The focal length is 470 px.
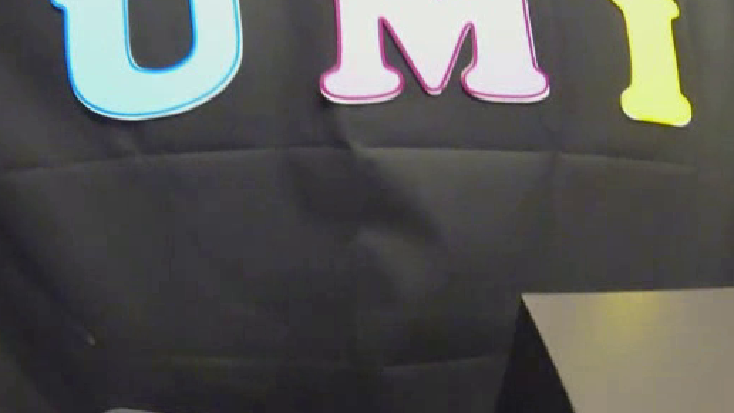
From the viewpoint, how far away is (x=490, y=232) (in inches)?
28.31

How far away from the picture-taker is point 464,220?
28.06 inches

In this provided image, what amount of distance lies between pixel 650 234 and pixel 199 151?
0.774 m

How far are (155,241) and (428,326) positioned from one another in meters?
0.476

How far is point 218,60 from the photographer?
63.6cm

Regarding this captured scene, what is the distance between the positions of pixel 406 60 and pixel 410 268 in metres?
0.363

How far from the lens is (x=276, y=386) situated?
75.5cm

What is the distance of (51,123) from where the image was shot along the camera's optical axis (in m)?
0.629

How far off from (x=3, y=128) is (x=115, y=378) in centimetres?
57.6

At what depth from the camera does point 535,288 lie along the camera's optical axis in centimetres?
74.2

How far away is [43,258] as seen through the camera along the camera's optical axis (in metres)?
0.672

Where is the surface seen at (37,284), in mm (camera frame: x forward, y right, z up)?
(685, -597, -146)

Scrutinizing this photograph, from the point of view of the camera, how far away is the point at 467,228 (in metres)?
0.715

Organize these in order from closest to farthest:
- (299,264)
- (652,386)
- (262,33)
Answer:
(652,386)
(262,33)
(299,264)

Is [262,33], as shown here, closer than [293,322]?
Yes

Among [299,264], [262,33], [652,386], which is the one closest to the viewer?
[652,386]

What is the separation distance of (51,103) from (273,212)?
0.431m

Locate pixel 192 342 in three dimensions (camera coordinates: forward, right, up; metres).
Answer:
(0.729, -0.298, -0.265)

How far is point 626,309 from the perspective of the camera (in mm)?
261

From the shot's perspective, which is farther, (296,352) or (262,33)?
(296,352)

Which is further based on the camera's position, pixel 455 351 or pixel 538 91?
pixel 455 351

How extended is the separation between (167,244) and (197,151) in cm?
17.8

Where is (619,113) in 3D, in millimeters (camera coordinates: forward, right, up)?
(689, 426, 190)
